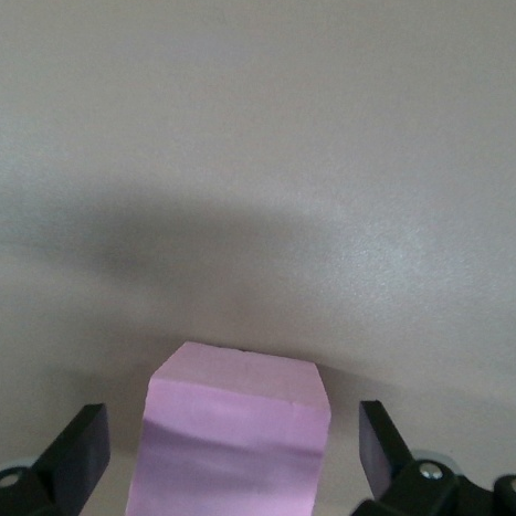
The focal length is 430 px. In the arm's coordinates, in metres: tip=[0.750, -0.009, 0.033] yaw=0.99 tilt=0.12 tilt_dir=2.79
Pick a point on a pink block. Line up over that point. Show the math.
Pink block: at (230, 442)
Spot straight below the gripper: (235, 408)
Gap right in the picture ≈ 0.000 m
Gap up in the picture ≈ -0.005 m
Picture right, in the arm's axes = (cos(yaw), sin(yaw)) = (cos(0.99), sin(0.99)) = (0.549, 0.836)
Picture up, in the arm's axes = (-sin(yaw), cos(yaw)) = (-0.836, 0.549)
Move = gap right × picture right + gap up × picture up = 0.000 × (0.549, 0.836) + (-0.005) × (-0.836, 0.549) = (0.004, -0.003) m
Goal = tip + move = (0.750, -0.009) + (0.004, -0.003) = (0.754, -0.012) m
Distance to move = √(0.004² + (-0.003)²) = 0.005 m
Lined up to begin with (within 0.02 m)? 0.005 < 0.02, so yes
